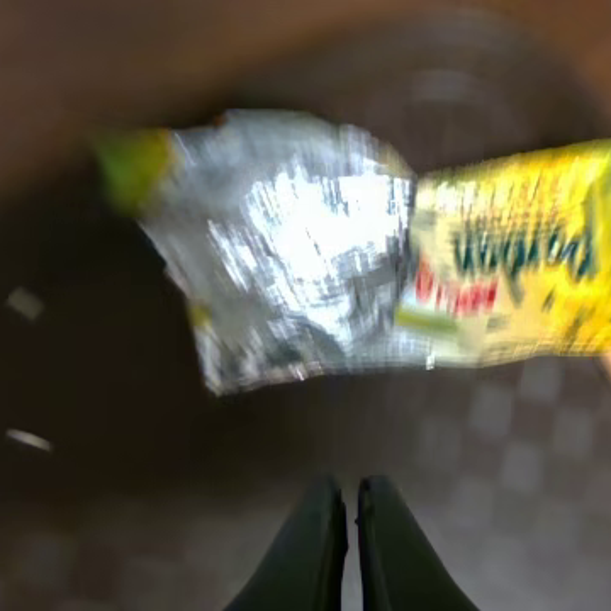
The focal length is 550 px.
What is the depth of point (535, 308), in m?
0.149
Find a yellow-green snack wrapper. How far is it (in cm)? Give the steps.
Pixel: (542, 231)
Opposite edges: (523, 156), (545, 351)
Size in the image = √((545 - 523)² + (351 - 156)²) = 196 px
Actual size ≈ 5.8 cm
Distance from the camera = focal length × actual size / size in the image = 550 × 5.8 / 196 = 16.3 cm
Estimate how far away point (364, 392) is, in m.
0.147
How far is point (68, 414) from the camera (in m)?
0.137
